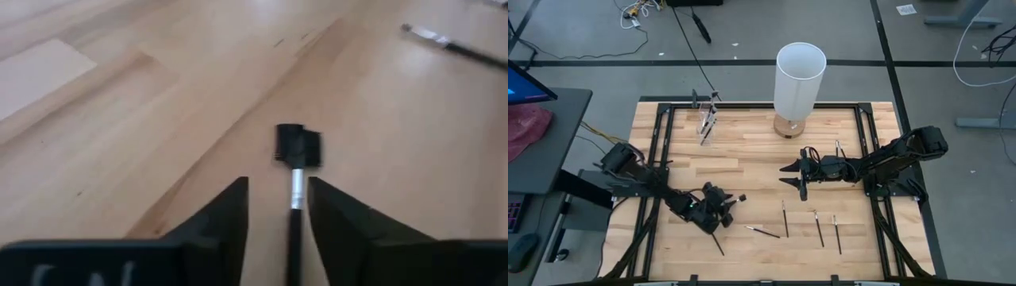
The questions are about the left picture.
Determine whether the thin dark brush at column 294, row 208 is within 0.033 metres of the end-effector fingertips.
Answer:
Yes
